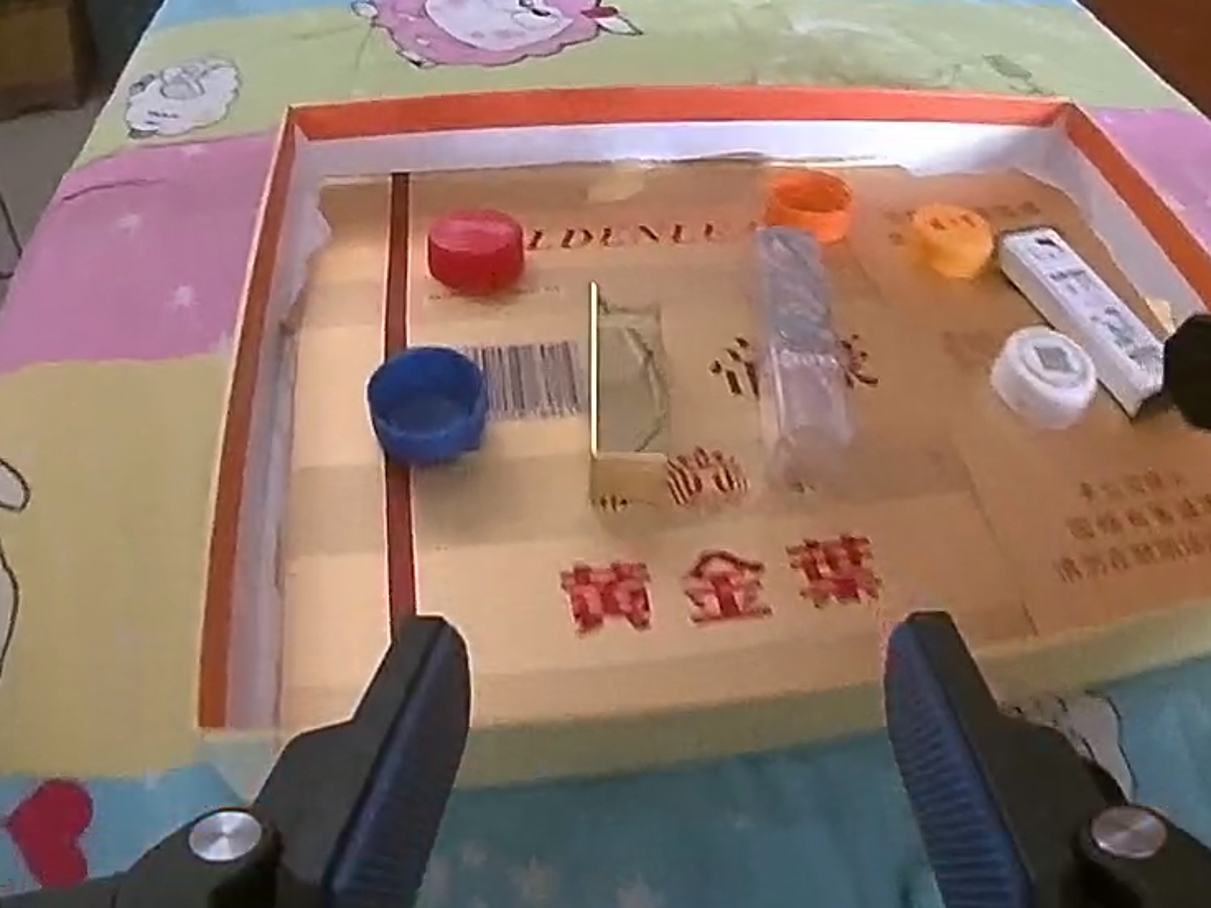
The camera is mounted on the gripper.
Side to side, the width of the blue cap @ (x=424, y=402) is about 3.0 cm.
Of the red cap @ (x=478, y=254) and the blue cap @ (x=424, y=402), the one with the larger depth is the red cap.
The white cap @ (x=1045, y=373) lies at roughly 27.8 cm from the camera.
